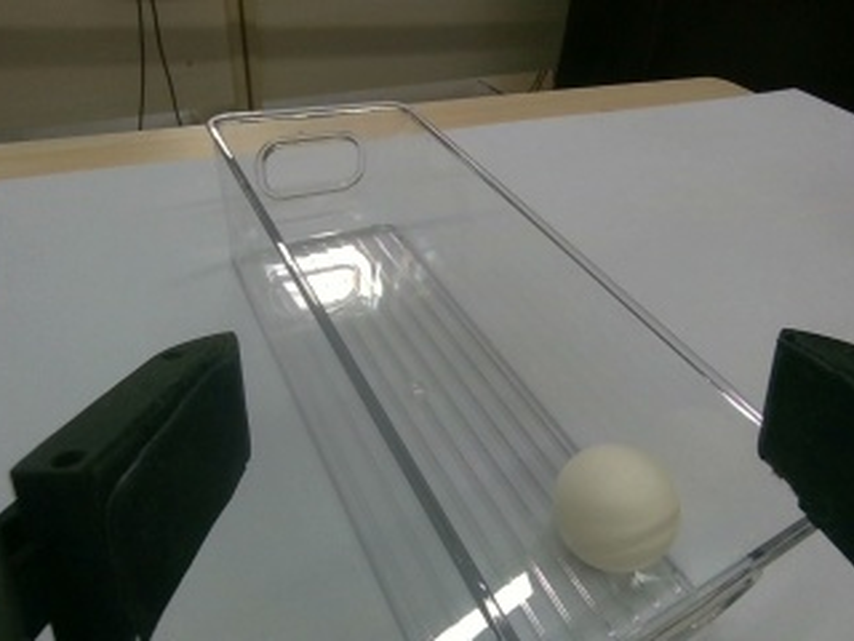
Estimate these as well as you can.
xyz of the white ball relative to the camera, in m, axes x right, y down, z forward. (0.052, 0.054, 0.175)
